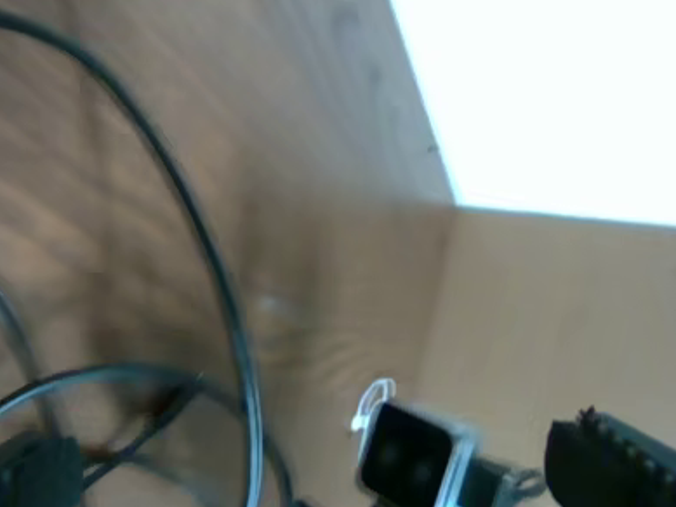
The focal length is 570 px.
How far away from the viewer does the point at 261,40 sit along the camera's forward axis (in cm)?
33.1

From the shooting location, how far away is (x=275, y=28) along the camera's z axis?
1.125ft

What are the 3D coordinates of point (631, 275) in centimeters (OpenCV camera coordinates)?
(42.1, 3.1, 83.3)

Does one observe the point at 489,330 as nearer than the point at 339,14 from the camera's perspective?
No

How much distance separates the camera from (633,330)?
2.644 feet

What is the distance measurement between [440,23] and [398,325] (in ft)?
1.177

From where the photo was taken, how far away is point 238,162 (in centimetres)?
32.9

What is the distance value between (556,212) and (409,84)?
38.1 cm

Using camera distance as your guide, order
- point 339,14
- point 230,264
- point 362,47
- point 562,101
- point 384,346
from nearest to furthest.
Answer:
1. point 230,264
2. point 339,14
3. point 362,47
4. point 562,101
5. point 384,346

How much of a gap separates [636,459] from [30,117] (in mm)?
209

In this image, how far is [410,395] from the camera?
0.840m

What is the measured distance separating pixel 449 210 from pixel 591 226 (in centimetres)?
21.3

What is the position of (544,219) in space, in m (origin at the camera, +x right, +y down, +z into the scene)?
(0.321, -0.053, 0.900)

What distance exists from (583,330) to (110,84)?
0.766 metres

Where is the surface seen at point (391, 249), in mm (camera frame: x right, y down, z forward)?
(60, -5, 643)

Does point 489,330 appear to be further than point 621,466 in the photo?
Yes

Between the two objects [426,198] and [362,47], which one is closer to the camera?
[362,47]

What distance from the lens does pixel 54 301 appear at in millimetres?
221

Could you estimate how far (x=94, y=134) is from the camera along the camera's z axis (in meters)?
0.227

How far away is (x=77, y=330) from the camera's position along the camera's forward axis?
23.5 centimetres

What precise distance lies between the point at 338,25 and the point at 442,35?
0.166 m

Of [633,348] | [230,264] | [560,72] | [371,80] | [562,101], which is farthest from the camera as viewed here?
[633,348]

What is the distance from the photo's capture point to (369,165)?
0.534 metres
